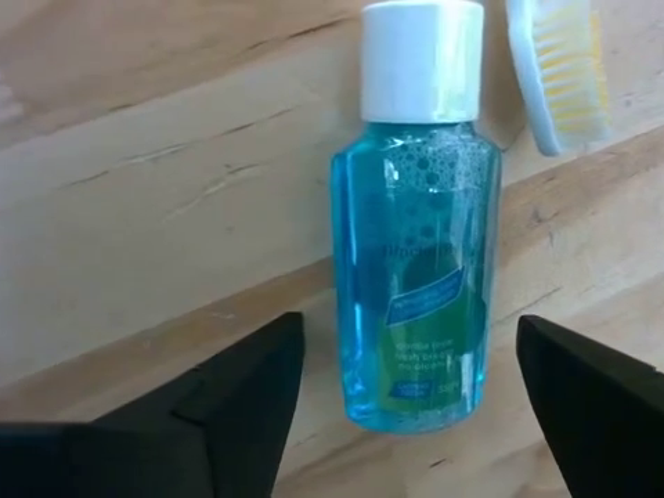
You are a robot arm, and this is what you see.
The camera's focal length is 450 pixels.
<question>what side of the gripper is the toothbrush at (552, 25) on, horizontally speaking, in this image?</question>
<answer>right</answer>
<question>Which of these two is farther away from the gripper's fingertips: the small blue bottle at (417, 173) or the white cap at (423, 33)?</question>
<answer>white cap</answer>
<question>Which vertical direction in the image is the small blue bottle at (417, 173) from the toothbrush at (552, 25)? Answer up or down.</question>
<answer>down</answer>
